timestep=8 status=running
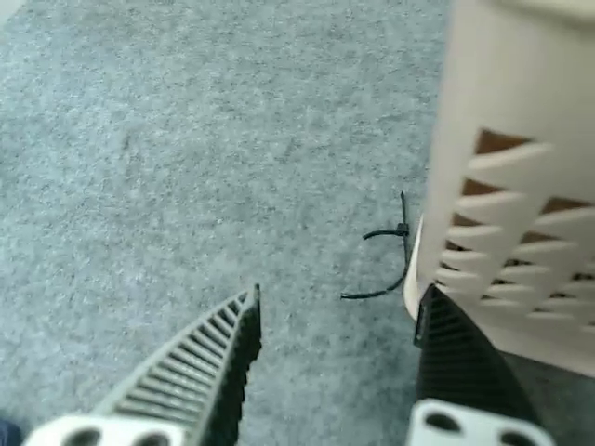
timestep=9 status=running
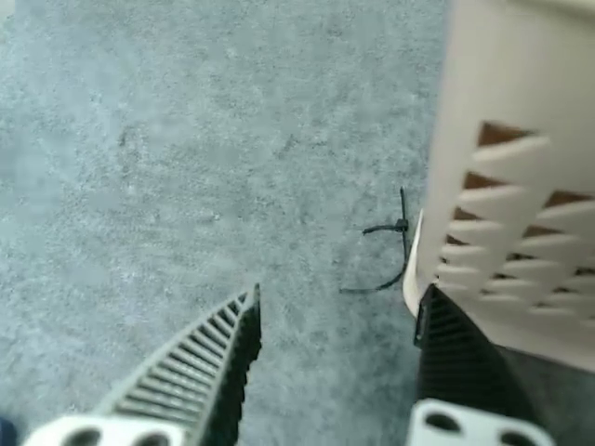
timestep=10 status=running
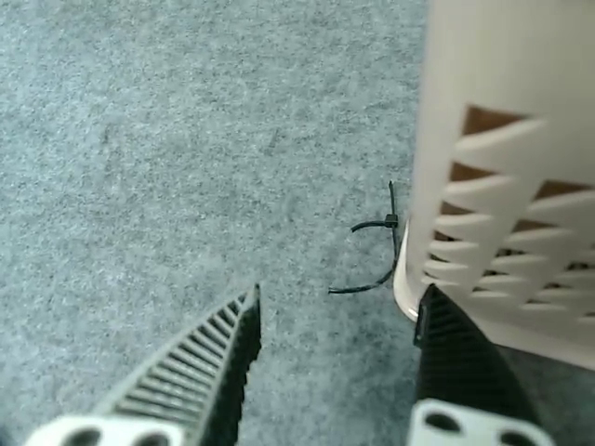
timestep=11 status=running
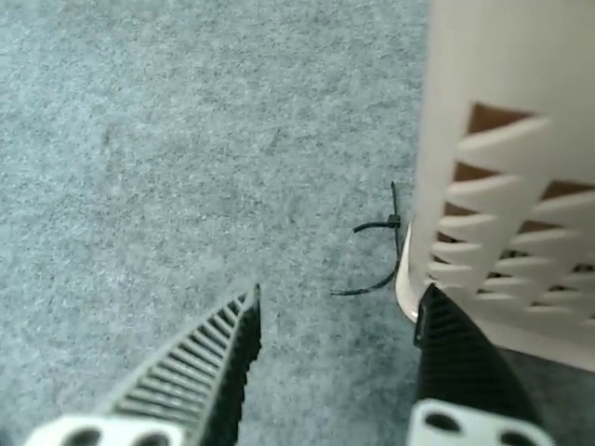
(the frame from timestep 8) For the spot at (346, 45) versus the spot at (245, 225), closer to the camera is the spot at (245, 225).
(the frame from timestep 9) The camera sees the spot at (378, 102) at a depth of 0.243 meters.
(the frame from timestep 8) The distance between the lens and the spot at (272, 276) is 0.208 meters.
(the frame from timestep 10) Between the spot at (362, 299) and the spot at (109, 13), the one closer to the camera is the spot at (362, 299).
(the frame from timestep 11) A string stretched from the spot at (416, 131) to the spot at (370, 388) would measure 0.130 meters.
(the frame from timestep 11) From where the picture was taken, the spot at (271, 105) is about 0.245 meters away.
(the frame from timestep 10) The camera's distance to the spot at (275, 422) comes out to 0.171 meters.
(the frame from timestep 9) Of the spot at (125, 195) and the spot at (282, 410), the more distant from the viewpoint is the spot at (125, 195).
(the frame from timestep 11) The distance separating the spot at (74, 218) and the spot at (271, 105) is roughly 0.127 meters.
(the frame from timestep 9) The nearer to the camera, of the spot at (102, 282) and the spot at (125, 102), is the spot at (102, 282).
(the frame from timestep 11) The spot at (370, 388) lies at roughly 0.170 meters from the camera.
